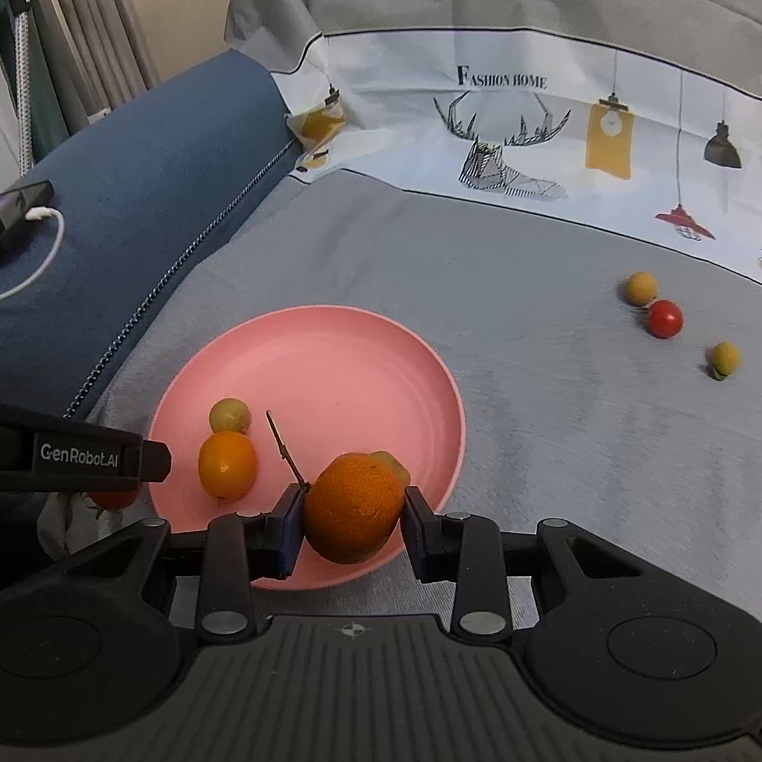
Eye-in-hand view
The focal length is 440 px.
The orange mandarin at (353,507) measures 1.1 in across.
